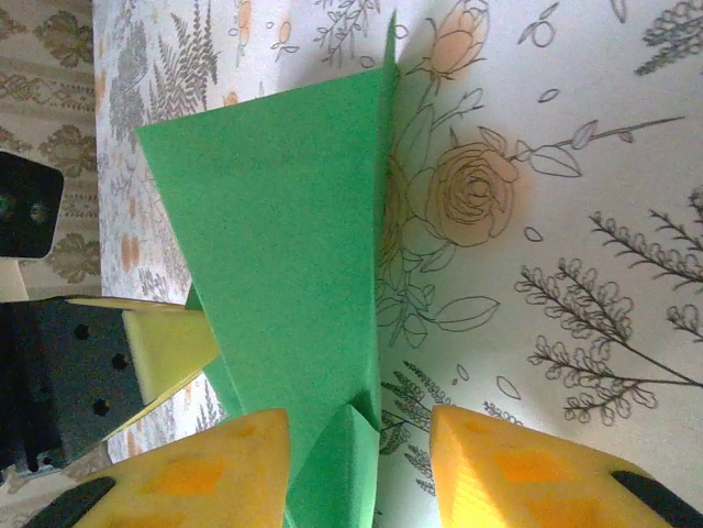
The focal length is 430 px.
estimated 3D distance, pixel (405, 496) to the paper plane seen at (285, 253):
83 mm
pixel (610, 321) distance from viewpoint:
84 mm
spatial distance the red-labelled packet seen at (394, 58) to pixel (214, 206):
Red-labelled packet not visible
